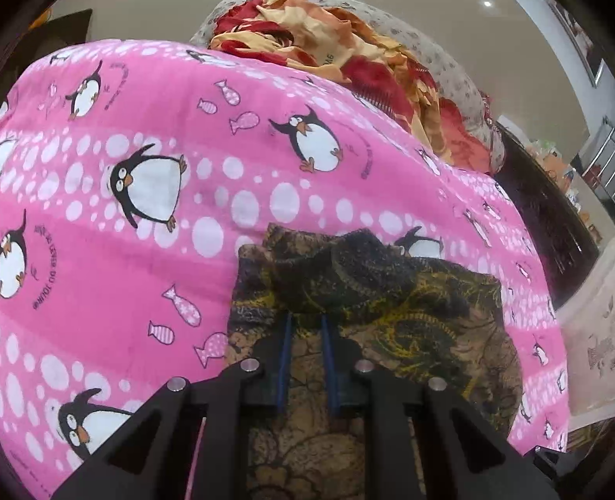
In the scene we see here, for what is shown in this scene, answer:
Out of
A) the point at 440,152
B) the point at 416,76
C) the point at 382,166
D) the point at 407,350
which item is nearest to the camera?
the point at 407,350

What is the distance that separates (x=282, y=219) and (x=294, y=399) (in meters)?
0.10

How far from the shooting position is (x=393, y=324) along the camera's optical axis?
0.362 ft

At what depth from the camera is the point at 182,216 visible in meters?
0.12

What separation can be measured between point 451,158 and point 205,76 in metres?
0.76

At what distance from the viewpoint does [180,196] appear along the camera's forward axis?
0.12 meters

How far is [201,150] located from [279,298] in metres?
0.10

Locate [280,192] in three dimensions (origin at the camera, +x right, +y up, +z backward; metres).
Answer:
(-0.016, 0.034, -0.139)

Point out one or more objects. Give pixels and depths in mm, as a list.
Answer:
- bedspread (113, 268): 92 mm

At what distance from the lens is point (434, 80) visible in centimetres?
59.1

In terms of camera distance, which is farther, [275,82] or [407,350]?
[275,82]

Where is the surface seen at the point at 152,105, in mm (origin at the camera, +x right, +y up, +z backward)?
(-99, 94, -109)

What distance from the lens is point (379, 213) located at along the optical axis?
153 mm

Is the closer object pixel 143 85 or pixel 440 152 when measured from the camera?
pixel 143 85

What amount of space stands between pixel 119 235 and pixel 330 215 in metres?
0.12

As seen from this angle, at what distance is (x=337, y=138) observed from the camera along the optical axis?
0.509 ft

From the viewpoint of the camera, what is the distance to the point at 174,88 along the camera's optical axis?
113mm

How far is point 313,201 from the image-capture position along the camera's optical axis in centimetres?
14.3
